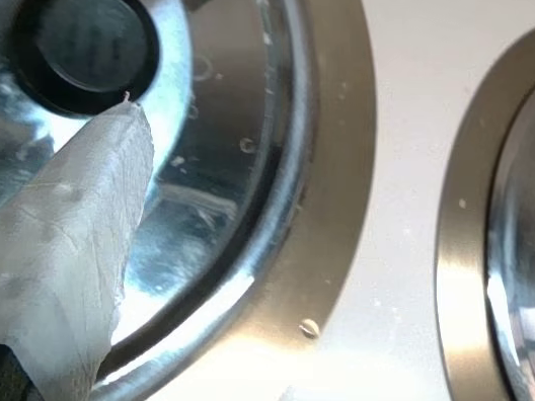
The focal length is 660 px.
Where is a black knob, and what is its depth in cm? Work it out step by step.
Location: (84, 44)
Edge pixels: (10, 69), (151, 18)
Size in pixels = √((151 - 10)² + (69 - 18)²) = 150 px
Actual size ≈ 4.8 cm
Depth = focal length · actual size / size in pixels = 660 · 4.8 / 150 = 21.1 cm
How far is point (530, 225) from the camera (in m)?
0.340
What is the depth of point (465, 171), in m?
0.325
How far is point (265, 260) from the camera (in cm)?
24.7
